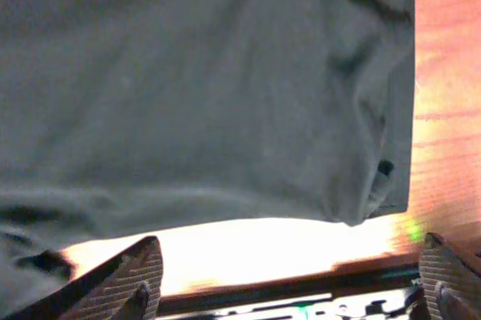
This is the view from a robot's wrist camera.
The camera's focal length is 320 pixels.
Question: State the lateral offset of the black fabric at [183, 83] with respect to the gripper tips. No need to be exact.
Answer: Probably 0.08 meters to the left.

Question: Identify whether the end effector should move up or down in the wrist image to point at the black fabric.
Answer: It's up.

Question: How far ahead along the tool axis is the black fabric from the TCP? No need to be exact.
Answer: Around 0.16 meters to go.

